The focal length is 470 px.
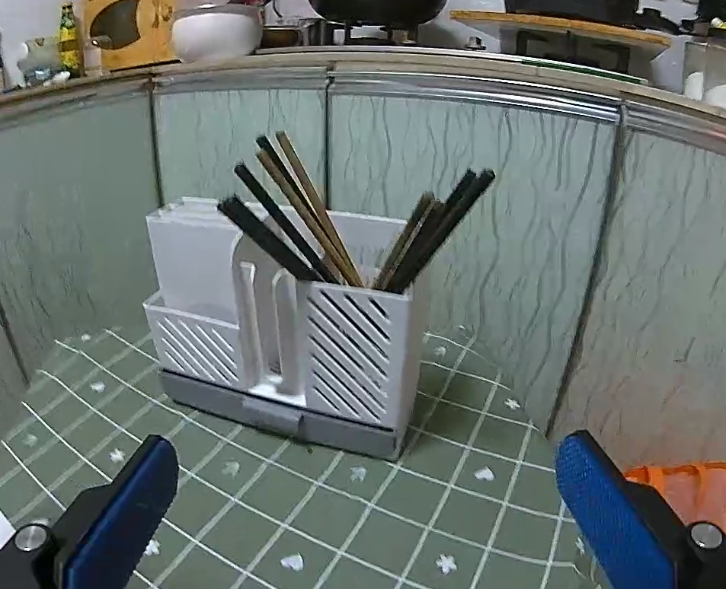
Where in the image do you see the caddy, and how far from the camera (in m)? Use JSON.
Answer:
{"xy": [285, 329], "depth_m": 0.355}

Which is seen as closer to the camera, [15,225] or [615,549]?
[615,549]

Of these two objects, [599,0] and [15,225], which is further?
[15,225]

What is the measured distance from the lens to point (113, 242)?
91.3cm

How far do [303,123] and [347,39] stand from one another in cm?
31.3

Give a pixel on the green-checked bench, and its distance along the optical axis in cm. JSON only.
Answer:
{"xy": [369, 549], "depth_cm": 30.5}

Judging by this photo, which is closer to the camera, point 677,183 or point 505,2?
point 677,183

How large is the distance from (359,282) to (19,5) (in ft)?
4.61

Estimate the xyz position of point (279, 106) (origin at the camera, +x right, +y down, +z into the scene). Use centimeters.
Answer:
(-14.5, -32.7, 76.1)

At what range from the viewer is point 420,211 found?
0.26m

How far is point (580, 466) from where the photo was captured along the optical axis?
9.7 cm

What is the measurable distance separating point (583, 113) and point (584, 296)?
267mm

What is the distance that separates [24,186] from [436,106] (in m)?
0.73

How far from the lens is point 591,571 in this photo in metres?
0.27

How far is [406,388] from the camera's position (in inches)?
14.14

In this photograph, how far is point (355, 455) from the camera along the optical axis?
0.39 m

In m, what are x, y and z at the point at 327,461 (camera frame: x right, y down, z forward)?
(-0.030, 0.143, 0.382)

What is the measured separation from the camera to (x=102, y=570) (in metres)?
0.07

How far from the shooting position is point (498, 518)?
33.0 centimetres
